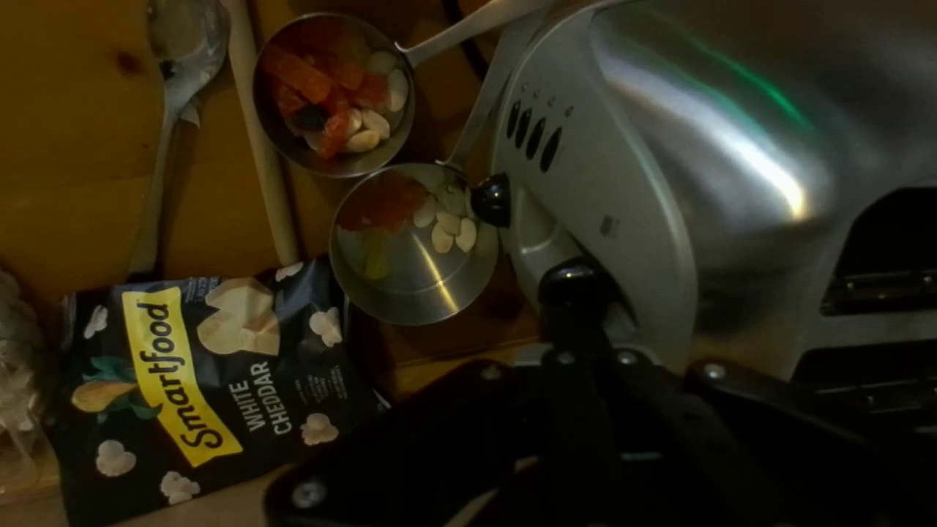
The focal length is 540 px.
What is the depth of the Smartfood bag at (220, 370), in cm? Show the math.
True size ≈ 15.3 cm
Endpoints: (53, 420), (342, 334)
Apparent size = √((342 - 53)² + (420 - 334)²) = 302 px
Depth = focal length · true size / apparent size = 540 · 15.3 / 302 = 27.4 cm
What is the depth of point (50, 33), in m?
0.23
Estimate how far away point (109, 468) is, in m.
0.28
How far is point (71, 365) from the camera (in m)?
0.28
